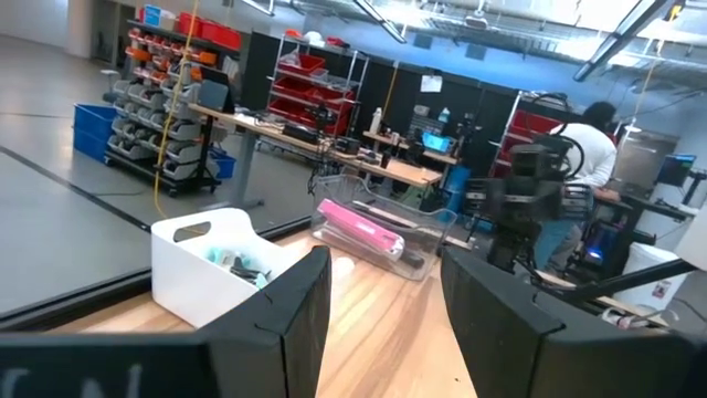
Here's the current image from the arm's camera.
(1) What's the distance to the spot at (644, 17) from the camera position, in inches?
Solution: Roughly 130.2 in.
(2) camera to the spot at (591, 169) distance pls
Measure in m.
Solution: Roughly 2.867 m.
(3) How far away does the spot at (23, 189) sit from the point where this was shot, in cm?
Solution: Roughly 238.8 cm.
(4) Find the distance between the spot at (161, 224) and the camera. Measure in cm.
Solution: Roughly 38.4 cm.
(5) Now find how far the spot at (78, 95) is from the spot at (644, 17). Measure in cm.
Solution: Roughly 626.5 cm.
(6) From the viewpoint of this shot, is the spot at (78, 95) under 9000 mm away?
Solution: Yes.
